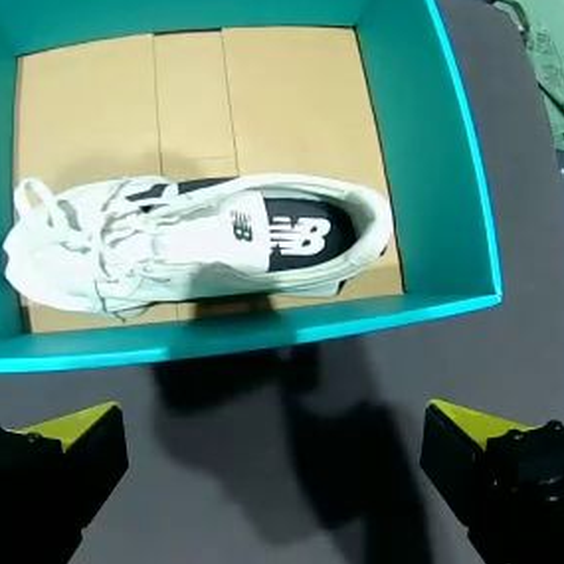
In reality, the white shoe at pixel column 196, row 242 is 0.075 m wide.
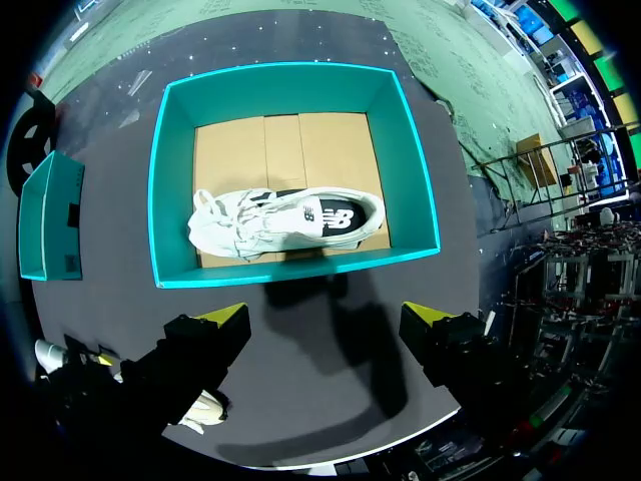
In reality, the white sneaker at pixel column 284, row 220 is 0.074 m wide.
